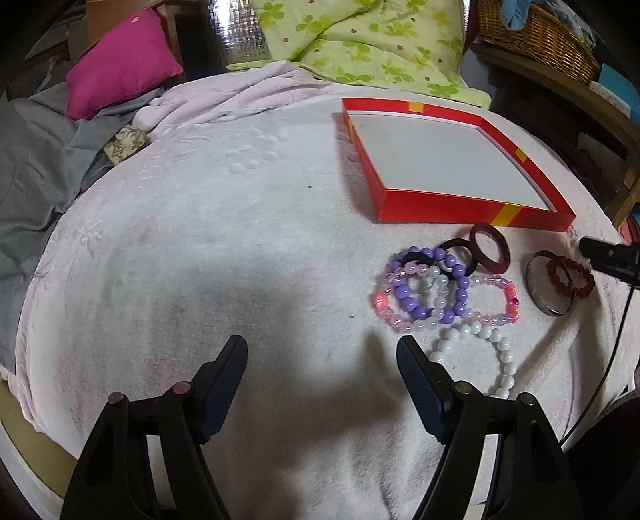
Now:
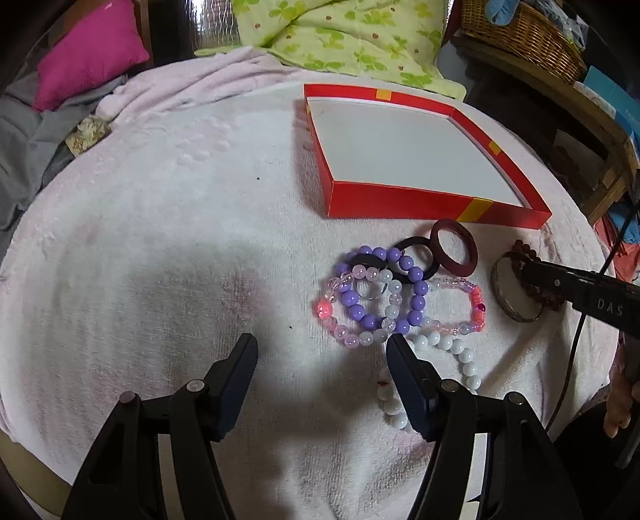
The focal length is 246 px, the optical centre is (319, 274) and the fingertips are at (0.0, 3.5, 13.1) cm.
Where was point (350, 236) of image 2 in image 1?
[399, 238]
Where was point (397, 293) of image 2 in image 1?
[444, 286]
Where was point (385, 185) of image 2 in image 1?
[430, 193]
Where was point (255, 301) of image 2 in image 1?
[318, 294]
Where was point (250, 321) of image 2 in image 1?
[314, 311]
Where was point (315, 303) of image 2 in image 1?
[373, 296]
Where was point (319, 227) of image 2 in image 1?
[372, 230]
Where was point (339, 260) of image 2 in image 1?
[391, 259]
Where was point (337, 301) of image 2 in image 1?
[392, 295]
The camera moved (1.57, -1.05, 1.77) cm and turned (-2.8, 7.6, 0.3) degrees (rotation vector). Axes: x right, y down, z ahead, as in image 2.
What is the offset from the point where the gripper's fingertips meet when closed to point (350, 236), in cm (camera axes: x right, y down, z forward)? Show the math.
In image 1: (399, 238)
Lens distortion: too large to triangulate
Depth by eye ≈ 16.9 cm
Right of the camera = (x − centre x) × depth ÷ focal length = (350 − 319) × 16.9 ÷ 246 = 2.1 cm
Down from the camera = (y − centre y) × depth ÷ focal length = (236 − 274) × 16.9 ÷ 246 = -2.6 cm
Offset = (right, down, depth) − fingertips = (2.1, -2.6, 16.9) − (0.0, 3.5, 13.1) = (2.1, -6.1, 3.8) cm
Is that point where the fingertips would close? no
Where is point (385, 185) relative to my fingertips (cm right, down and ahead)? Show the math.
In image 1: (430, 193)
Lens distortion: too large to triangulate
Depth by eye ≈ 15.0 cm
Right of the camera ≈ 4.3 cm
Down from the camera ≈ -5.8 cm
Offset = (right, down, depth) − fingertips = (4.3, -5.8, 15.0) − (0.0, 3.5, 13.1) = (4.3, -9.3, 1.9) cm
Is that point where the fingertips would close? no
